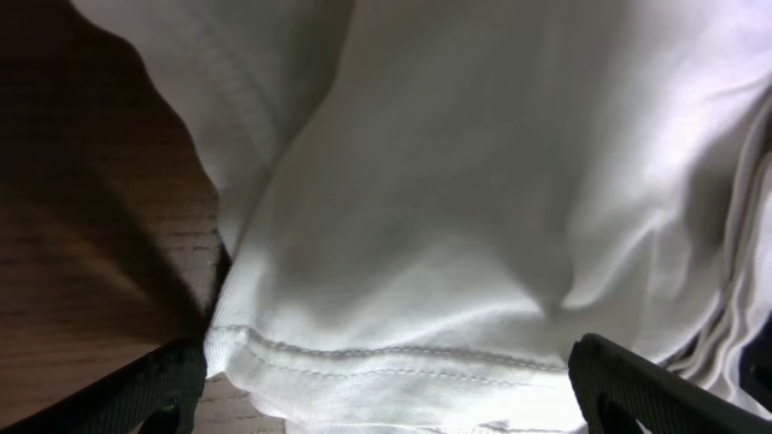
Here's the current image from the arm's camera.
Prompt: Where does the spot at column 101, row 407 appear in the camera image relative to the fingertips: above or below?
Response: Below.

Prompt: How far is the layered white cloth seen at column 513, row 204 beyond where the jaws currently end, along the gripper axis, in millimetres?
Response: ~17 mm.

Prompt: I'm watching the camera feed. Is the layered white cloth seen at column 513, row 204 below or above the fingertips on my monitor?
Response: Above.

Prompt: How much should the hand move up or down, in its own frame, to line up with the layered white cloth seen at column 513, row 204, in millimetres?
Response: Up by 33 mm.

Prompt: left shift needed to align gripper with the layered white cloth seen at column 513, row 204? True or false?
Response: False.

